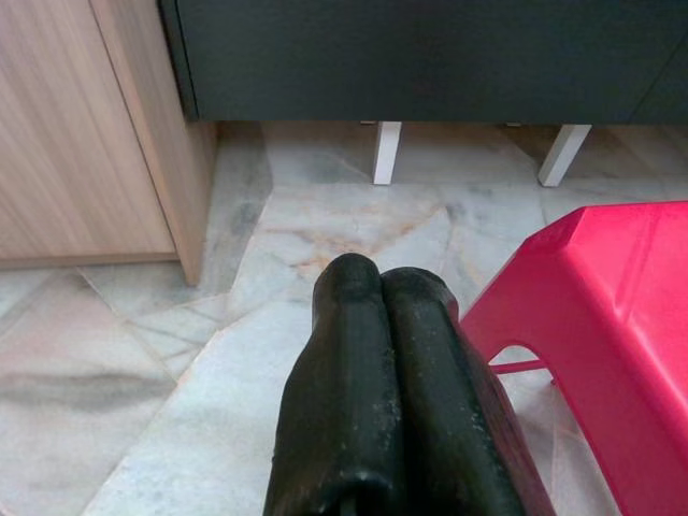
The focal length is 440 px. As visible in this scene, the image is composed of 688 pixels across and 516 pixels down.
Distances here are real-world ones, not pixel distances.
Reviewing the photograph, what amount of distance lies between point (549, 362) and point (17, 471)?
0.645 m

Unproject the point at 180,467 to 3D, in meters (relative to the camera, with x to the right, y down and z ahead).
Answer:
(-0.217, 0.274, 0.575)

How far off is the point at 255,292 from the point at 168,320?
0.146 metres

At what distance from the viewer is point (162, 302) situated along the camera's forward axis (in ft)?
2.400

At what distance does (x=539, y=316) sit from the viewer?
0.285m

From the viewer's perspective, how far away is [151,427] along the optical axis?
0.604 metres

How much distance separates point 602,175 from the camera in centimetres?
106.2

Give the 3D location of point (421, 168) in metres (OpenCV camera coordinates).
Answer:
(0.177, -0.210, 1.020)

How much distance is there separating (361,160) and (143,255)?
0.533 m

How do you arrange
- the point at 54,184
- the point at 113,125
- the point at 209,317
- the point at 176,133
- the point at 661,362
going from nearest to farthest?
1. the point at 661,362
2. the point at 113,125
3. the point at 54,184
4. the point at 176,133
5. the point at 209,317

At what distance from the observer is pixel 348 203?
3.026ft

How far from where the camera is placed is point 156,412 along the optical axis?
61.8cm

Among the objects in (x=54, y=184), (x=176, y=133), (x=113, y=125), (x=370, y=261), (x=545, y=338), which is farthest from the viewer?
(x=176, y=133)

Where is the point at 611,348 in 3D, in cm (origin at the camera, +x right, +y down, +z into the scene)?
(13.9, 4.7, 22.8)

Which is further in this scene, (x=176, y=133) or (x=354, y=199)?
(x=354, y=199)

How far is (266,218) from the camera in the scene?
2.870ft

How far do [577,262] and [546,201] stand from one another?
2.615ft

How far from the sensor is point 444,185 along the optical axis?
3.237 feet

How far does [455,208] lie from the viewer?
94.2 centimetres

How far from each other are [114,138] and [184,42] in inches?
7.23

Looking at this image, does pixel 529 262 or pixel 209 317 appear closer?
pixel 529 262

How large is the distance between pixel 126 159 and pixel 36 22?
164 mm

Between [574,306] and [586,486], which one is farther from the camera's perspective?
[586,486]
